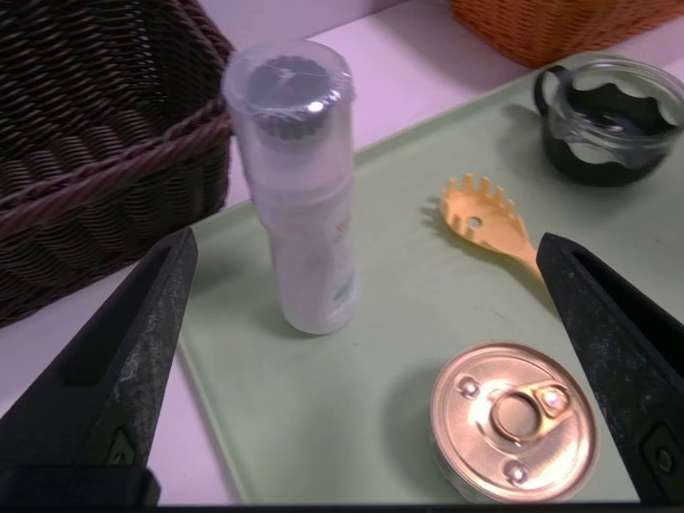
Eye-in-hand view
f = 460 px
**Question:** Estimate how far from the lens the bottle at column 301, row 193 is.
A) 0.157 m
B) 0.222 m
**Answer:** A) 0.157 m

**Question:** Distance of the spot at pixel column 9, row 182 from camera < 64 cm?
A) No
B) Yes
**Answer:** B) Yes

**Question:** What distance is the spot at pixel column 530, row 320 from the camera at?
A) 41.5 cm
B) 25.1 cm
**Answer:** B) 25.1 cm

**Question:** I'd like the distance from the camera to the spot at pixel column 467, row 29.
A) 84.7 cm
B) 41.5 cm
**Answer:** B) 41.5 cm

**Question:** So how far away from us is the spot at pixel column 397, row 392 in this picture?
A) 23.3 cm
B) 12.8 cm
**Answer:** A) 23.3 cm

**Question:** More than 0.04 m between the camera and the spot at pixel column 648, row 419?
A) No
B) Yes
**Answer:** B) Yes

